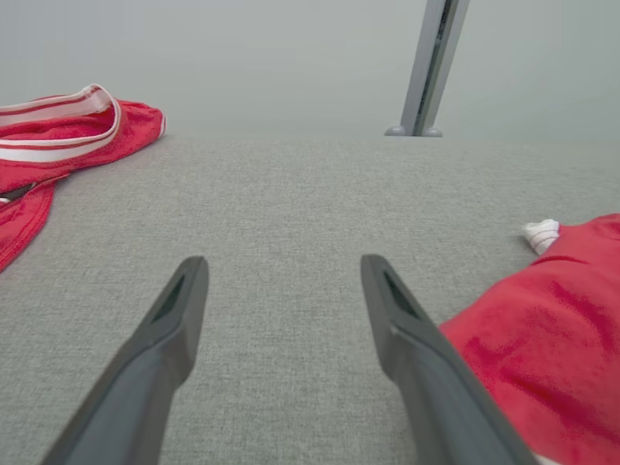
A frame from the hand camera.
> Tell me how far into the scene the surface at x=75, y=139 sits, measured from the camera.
12.0 in
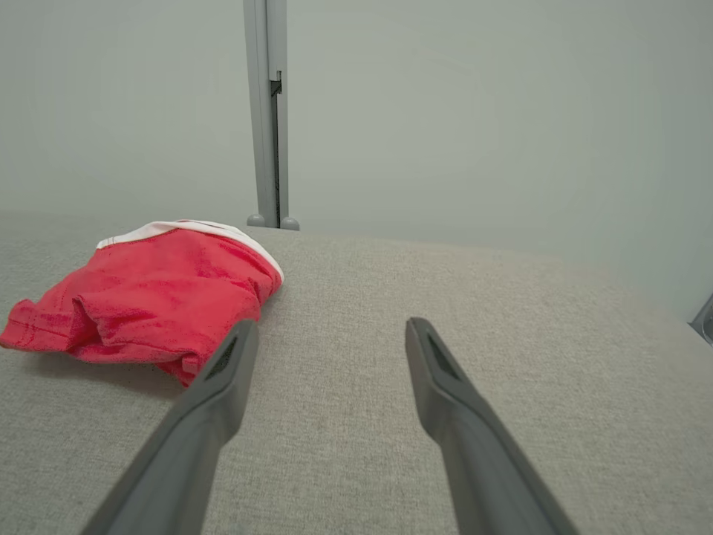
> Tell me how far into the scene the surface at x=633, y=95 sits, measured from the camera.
25.6 in
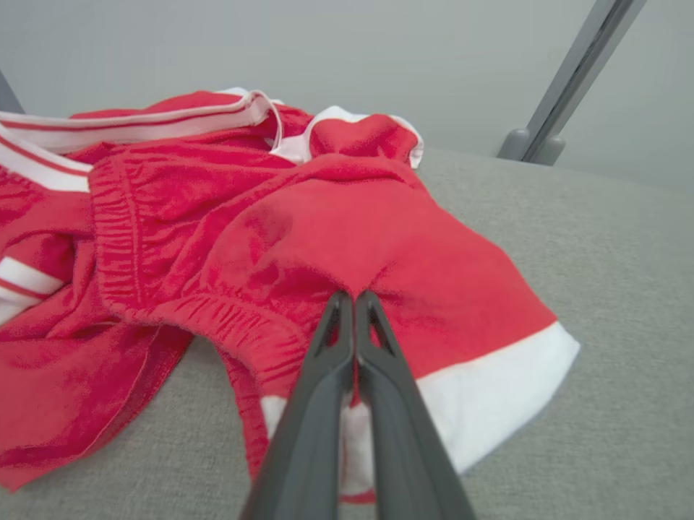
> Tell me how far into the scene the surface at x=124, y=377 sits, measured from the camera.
6.3 in
